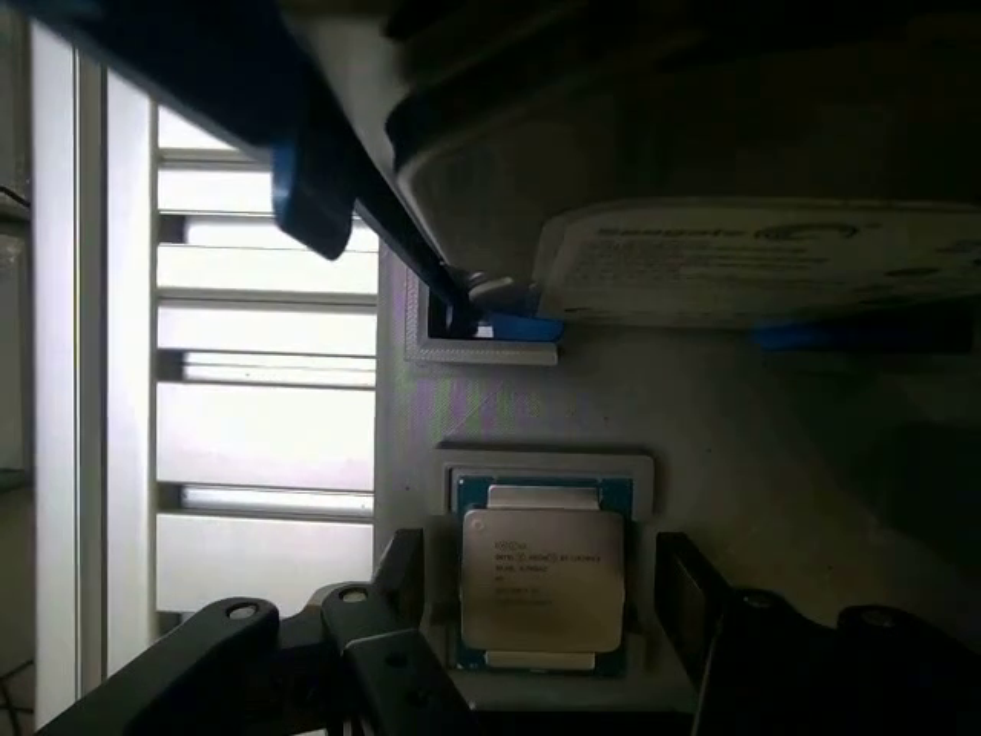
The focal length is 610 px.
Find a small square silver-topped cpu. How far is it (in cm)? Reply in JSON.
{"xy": [540, 568], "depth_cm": 15.5}
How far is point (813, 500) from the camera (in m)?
0.165
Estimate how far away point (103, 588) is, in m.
0.183
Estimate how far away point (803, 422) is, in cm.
16.4
